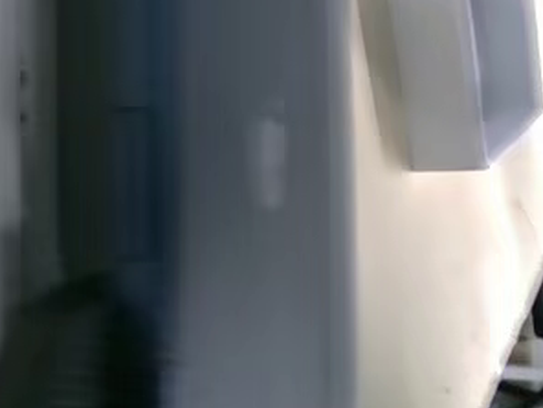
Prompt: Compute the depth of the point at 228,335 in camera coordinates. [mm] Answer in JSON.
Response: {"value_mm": 100}

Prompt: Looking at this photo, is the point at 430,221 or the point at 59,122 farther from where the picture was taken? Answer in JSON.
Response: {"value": "point at 430,221"}

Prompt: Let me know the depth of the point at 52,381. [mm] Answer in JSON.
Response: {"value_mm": 68}

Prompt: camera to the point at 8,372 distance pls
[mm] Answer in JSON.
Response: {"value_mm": 69}

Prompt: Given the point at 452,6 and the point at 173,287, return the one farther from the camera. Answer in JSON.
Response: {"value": "point at 452,6"}

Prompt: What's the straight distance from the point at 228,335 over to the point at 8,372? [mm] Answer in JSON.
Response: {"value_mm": 36}

